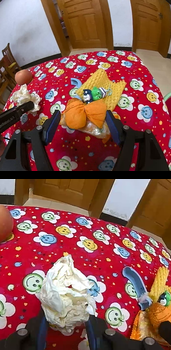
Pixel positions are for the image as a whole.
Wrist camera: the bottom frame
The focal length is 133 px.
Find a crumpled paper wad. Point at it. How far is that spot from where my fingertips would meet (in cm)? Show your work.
Where the fingertips would meet: pixel (67, 307), depth ≈ 13.1 cm
Crumpled paper wad: pixel (67, 296), depth ≈ 9.7 cm
Forward = object depth - fingertip depth = 9.7 - 13.1 = -3.4 cm
Right of the fingertips ≈ 0.0 cm
Down from the fingertips ≈ -1.7 cm
Total distance = √(forward² + right² + down²) = √((-3.4)² + 0.0² + (-1.7)²) = 3.8 cm
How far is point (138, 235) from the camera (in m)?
0.31
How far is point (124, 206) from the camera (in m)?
1.22
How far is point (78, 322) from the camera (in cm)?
9.8
